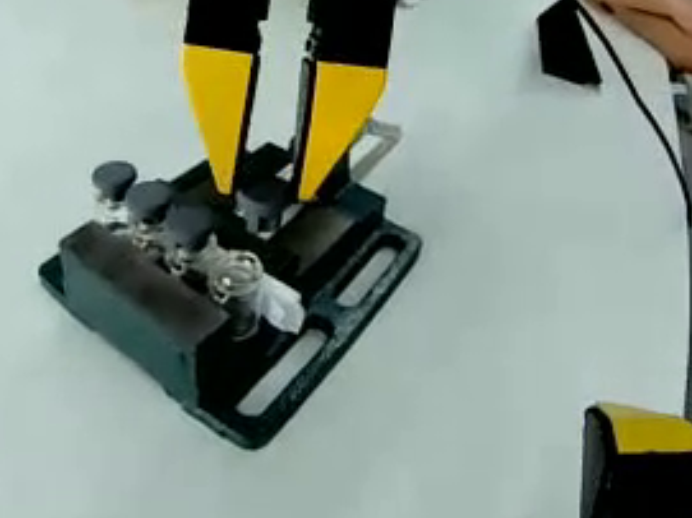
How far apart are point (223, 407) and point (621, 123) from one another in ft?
1.57

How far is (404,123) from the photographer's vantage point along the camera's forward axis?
41.2cm

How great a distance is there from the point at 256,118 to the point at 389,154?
10.0 centimetres

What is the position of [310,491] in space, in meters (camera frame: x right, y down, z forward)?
(-0.011, 0.090, 0.195)

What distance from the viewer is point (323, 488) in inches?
7.73

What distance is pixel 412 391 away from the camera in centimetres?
23.7

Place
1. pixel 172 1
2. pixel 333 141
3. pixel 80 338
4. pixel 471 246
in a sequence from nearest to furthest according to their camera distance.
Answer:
pixel 333 141, pixel 80 338, pixel 471 246, pixel 172 1

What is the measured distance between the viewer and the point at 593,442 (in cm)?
10.5

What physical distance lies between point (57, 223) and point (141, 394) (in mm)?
123

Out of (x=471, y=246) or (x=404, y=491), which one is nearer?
(x=404, y=491)

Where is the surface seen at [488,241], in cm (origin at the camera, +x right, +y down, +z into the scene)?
(8.7, -0.9, 32.2)

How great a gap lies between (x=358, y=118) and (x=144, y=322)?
0.358 feet

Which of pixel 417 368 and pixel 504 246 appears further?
pixel 504 246

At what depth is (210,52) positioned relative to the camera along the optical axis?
0.14 m

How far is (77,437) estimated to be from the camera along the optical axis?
18.8 centimetres

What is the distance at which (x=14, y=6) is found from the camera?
1.642 ft

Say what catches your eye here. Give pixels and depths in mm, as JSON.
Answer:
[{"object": "vise", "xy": [231, 304], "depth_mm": 200}]

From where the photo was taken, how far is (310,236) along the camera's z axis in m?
0.26
